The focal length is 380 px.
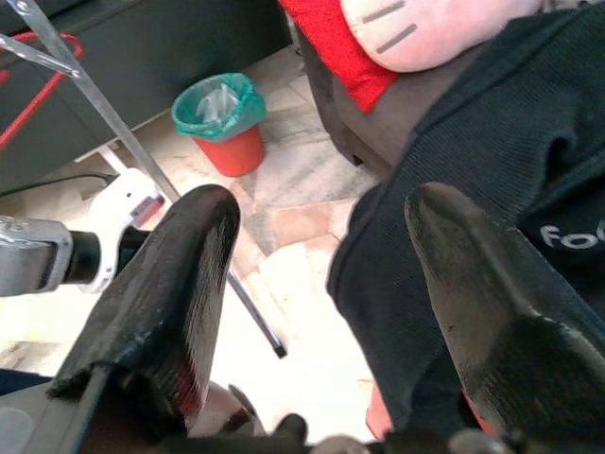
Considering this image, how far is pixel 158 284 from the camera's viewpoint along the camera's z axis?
0.062 m

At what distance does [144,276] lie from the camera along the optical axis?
0.207ft

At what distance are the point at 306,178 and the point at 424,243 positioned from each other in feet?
2.792

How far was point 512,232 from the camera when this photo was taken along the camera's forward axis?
0.073 m

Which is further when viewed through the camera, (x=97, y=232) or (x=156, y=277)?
(x=97, y=232)

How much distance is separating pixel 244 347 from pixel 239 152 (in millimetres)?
456

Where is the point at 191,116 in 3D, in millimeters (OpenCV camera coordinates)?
(-276, -260, 938)

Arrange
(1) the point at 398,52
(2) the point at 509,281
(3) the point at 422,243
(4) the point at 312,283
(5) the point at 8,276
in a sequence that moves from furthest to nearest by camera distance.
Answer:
(4) the point at 312,283, (1) the point at 398,52, (5) the point at 8,276, (3) the point at 422,243, (2) the point at 509,281

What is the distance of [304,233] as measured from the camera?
875 mm

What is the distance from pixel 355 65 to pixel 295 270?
17.73 inches

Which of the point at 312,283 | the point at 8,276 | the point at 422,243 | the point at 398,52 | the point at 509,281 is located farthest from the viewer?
the point at 312,283

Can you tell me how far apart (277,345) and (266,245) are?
0.225m

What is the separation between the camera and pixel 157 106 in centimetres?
100.9

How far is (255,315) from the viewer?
800 millimetres

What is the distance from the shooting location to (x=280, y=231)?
895 millimetres

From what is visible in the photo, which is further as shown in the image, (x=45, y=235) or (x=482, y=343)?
(x=45, y=235)

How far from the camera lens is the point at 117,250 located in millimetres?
317

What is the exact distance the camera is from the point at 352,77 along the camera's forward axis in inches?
24.34

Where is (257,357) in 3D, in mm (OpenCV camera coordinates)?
(-101, 295, 834)

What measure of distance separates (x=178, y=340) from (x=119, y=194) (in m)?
0.301

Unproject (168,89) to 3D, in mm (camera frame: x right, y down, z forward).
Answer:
(-351, -346, 990)

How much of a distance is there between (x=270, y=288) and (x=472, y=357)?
0.814 meters

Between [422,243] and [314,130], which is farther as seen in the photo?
[314,130]
